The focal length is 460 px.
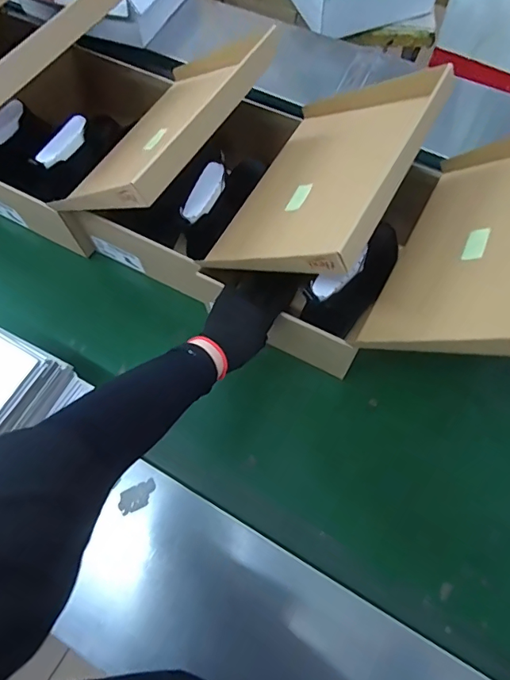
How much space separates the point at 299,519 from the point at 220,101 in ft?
1.978

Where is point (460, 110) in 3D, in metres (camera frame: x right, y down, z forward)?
(0.723, -0.806, 1.602)

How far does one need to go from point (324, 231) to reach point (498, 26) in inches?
53.33

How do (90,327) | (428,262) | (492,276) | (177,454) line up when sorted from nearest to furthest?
(492,276)
(428,262)
(177,454)
(90,327)

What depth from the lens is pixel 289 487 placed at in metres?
0.710

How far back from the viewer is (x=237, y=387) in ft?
2.373

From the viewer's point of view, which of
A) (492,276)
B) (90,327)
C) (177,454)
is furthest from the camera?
(90,327)

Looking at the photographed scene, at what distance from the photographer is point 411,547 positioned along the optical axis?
0.643 meters

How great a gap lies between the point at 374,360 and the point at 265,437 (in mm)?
211

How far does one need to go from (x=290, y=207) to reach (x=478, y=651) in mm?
632

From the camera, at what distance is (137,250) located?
0.833 meters

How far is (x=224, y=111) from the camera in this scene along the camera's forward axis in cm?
60.7

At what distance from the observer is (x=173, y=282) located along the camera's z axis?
2.902 ft

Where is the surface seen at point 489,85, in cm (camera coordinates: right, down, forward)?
(80.1, -86.5, 155.3)

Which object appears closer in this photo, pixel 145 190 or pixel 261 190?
pixel 145 190

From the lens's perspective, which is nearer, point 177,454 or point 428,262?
point 428,262

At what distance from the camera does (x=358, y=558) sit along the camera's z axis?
65.7 centimetres

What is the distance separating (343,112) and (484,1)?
1121mm

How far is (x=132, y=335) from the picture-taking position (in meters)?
0.874

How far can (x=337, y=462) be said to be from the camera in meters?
0.711

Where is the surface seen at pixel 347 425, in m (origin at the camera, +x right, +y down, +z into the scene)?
(0.146, 0.137, 0.721)

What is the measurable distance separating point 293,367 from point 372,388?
0.128m

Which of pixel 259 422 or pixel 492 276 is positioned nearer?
pixel 492 276
